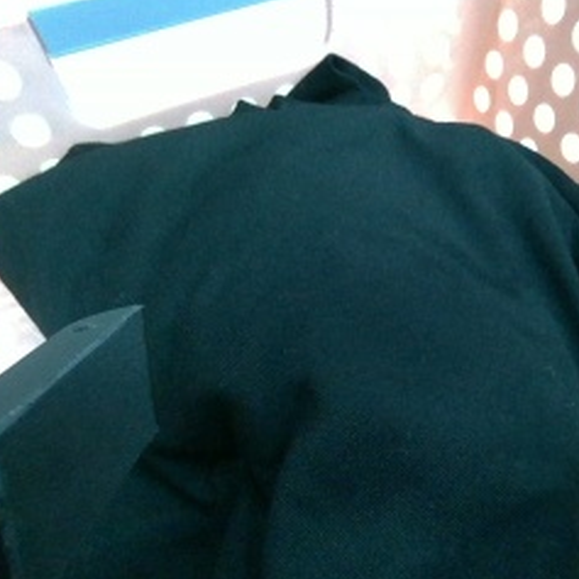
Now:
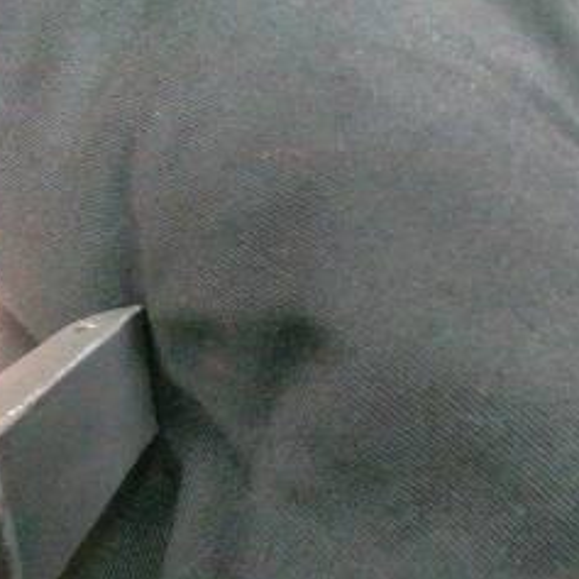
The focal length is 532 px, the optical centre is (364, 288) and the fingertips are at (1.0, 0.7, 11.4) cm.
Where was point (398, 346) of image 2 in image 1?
[361, 409]
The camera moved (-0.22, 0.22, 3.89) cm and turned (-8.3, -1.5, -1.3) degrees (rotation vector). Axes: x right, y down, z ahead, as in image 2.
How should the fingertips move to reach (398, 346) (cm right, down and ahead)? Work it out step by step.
Match in image 1: (361, 409)
Lens distortion: small
Without the rotation = (361, 409) rotated by (8.3, 1.5, 1.3) degrees = (373, 330)
Parallax in x = 373 - 398 = -25 px
Pixels from centre = 373 - 364 = 9 px
Depth = (focal length * move right - pixels from centre * move ahead) / parallax = (532 * (-0.22) - 9 * 3.89) / (-25) = (-117.04 - 35.01) / (-25) = -152.05 / (-25) = 6.1 cm
Right of the camera = (x - centre x) * depth / focal length = (398 - 364) * 6.1 / 532 = 0.4 cm
Down from the camera = (y - centre y) * depth / focal length = (346 - 288) * 6.1 / 532 = 0.7 cm
Offset = (right, down, depth) - fingertips = (0.4, 0.7, 6.1) - (1.0, 0.7, 11.4) = (-0.6, 0.0, -5.3) cm
Would the fingertips close on that exact spot? no
